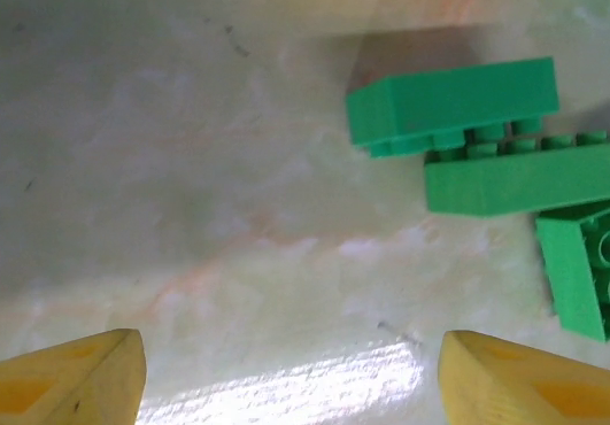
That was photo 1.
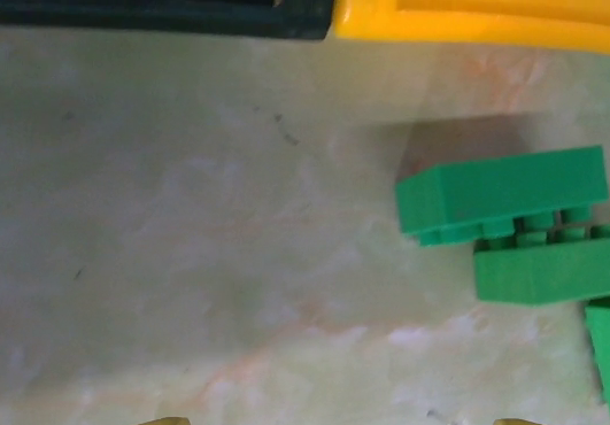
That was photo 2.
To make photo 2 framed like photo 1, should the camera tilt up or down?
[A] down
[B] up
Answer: A
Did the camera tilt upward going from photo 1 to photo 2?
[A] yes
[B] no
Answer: A
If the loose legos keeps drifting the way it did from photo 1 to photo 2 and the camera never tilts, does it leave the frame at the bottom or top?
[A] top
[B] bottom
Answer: B
